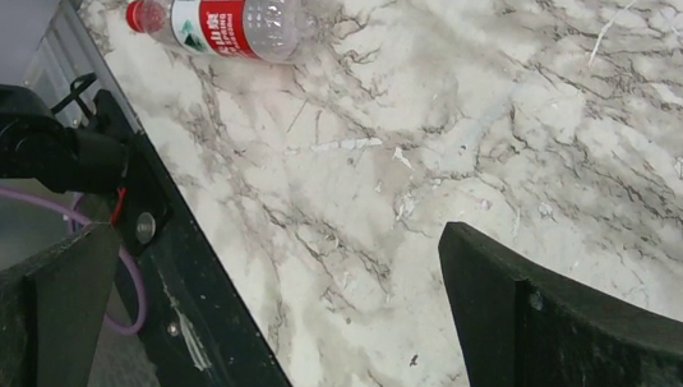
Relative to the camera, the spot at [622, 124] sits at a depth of 29.7 cm.
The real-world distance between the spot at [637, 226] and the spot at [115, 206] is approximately 46.1 cm.
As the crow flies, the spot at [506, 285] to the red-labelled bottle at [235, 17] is 33.7 cm.
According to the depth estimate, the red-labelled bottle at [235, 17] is 39.1 cm from the camera.
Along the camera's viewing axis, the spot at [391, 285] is 36.7 cm out.
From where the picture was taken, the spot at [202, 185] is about 48.8 cm away.
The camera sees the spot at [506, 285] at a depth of 10.6 cm.
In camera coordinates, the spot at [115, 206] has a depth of 55.1 cm.
